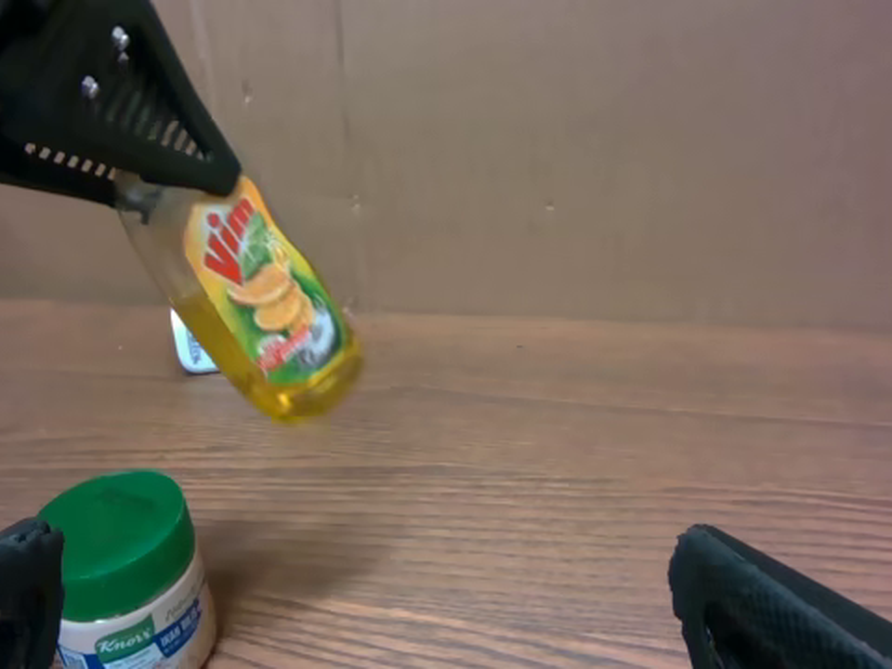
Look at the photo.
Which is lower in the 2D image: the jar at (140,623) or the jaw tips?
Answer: In the 2D image, the jar at (140,623) appears lower than the jaw tips.
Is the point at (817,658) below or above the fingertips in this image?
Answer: The point at (817,658) appears below the fingertips in the image.
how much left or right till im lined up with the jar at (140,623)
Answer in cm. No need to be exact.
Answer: Compared with the fingertips, the jar at (140,623) sits off to the side by 10 cm left.
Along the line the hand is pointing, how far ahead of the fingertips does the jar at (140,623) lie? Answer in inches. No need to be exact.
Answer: Ignoring sideways offset, the jar at (140,623) is ahead of the fingertips along the gripper's pointing direction by 4 in.
